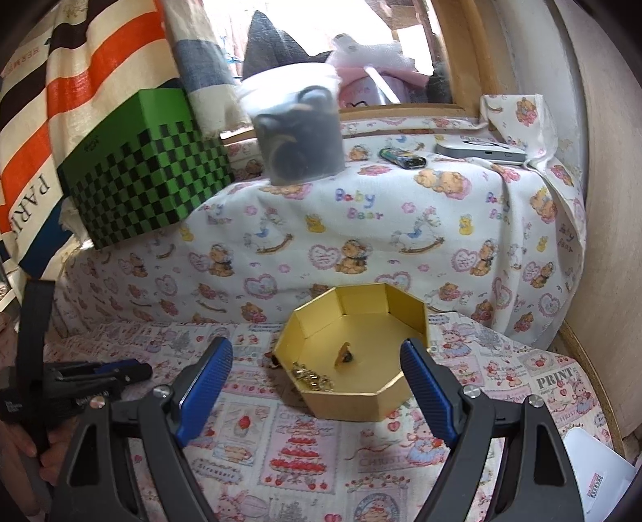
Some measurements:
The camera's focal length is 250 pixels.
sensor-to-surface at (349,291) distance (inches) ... 9.5
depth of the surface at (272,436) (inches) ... 6.0
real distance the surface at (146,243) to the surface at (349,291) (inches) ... 9.3
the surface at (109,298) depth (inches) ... 11.8
